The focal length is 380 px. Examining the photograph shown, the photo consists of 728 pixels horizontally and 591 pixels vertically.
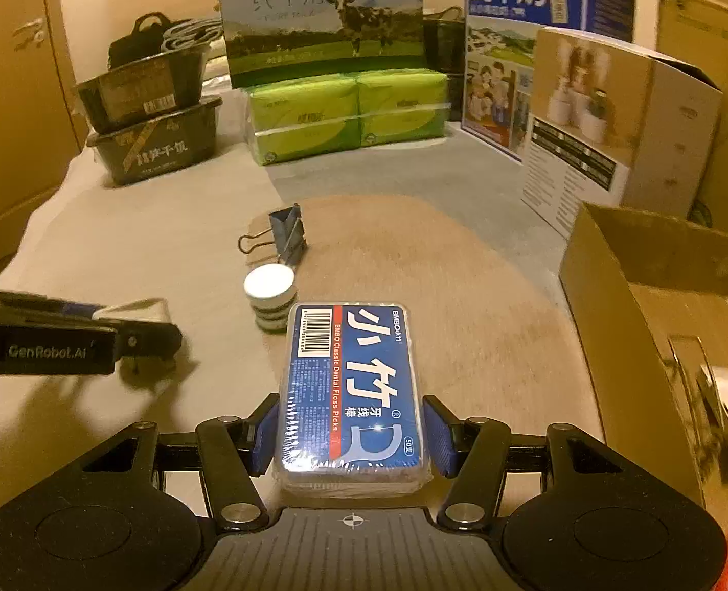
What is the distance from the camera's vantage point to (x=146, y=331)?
0.159 meters

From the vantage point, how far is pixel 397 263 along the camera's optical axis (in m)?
0.282

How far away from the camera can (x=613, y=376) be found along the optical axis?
0.166m

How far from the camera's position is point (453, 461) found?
0.092m

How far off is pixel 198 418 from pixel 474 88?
52.1 cm

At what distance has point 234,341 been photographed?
228mm

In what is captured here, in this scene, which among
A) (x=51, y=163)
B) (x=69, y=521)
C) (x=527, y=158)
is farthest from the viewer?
(x=51, y=163)

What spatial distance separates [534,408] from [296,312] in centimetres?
13.5

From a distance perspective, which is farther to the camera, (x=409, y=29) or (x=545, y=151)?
(x=409, y=29)

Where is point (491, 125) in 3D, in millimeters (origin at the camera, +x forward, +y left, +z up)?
(467, -175, 234)

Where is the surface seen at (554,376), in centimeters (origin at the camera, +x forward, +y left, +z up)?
(20.0, -11.2, -4.6)

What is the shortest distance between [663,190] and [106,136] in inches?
24.40

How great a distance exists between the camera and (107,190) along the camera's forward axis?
44.5cm

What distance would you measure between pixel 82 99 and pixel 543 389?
597 mm

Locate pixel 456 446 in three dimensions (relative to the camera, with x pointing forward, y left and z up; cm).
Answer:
(9.2, -2.4, -3.9)

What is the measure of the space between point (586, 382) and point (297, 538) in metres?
0.203

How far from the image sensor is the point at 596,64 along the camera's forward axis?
20.7cm

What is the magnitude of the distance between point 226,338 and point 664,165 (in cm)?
35.0

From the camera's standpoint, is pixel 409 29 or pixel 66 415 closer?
pixel 66 415

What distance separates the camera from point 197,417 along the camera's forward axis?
0.612 ft

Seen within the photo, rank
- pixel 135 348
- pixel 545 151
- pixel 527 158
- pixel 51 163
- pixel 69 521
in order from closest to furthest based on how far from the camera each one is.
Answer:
pixel 69 521
pixel 135 348
pixel 545 151
pixel 527 158
pixel 51 163

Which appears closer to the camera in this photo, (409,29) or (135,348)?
(135,348)

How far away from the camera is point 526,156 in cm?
33.3
